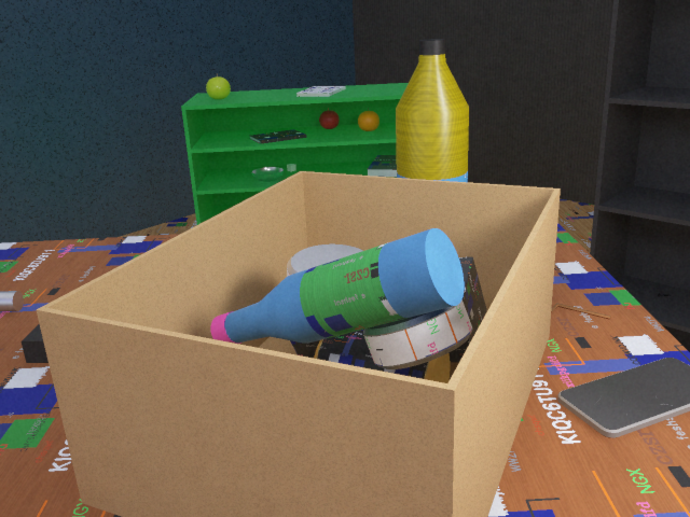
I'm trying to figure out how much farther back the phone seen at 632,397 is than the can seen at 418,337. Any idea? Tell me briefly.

Roughly 4.3 inches.

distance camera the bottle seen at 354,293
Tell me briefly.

Close to 20.1 inches.

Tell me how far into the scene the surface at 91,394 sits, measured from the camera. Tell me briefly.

Roughly 18.9 inches.

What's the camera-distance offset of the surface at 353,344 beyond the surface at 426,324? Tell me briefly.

The gap is 3.6 inches.

